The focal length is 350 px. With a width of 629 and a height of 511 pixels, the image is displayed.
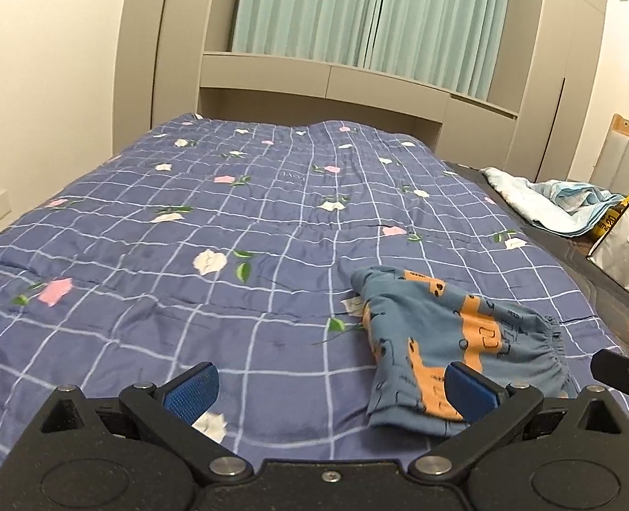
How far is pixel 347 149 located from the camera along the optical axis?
40.87 inches

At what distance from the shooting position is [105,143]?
5.562ft

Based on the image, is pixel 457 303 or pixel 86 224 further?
pixel 86 224

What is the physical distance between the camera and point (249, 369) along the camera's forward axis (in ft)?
0.932

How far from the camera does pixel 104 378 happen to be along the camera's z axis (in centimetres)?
23.5

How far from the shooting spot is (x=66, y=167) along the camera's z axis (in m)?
1.377

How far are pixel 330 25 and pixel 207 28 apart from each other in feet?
2.663

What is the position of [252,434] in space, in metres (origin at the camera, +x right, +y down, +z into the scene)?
(-0.046, 0.129, 0.228)

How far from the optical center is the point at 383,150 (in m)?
1.081

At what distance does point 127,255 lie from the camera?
1.329ft

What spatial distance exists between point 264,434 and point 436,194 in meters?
0.702

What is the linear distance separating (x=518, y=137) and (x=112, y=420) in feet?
7.478

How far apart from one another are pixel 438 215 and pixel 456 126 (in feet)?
4.670

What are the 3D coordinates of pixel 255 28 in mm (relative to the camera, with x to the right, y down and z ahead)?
(-394, -1479, 1909)

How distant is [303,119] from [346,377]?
1.853m

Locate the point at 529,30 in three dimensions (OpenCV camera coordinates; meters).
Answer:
(1.293, -1.441, 1.534)

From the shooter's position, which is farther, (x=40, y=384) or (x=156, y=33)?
(x=156, y=33)

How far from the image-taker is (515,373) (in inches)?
9.95

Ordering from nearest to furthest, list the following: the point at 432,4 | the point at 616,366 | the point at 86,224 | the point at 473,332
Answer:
the point at 616,366, the point at 473,332, the point at 86,224, the point at 432,4

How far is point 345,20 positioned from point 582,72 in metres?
1.577

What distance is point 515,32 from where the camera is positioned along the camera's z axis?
1.694 m

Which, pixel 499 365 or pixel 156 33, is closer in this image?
pixel 499 365

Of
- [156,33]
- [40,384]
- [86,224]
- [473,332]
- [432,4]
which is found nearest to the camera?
[40,384]
